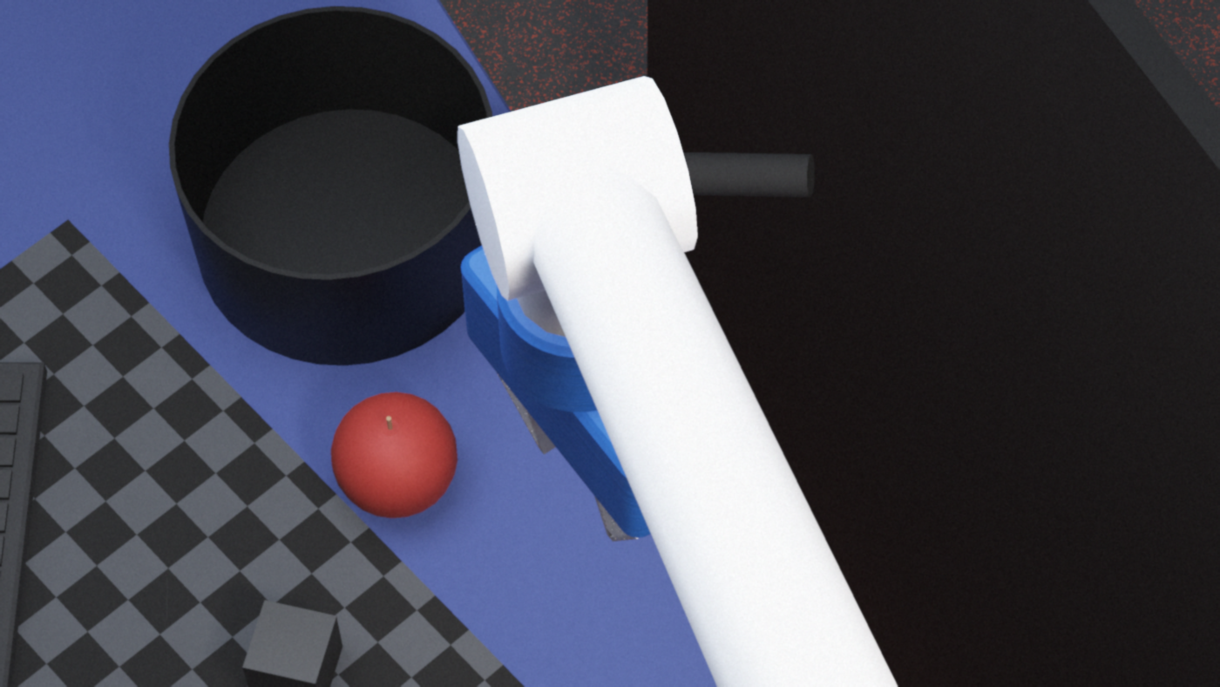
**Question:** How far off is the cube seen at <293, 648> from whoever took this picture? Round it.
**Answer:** The depth is 1.5 metres.

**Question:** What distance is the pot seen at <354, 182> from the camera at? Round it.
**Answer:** It's 1.7 metres away.

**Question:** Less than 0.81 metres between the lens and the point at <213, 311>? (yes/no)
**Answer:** No

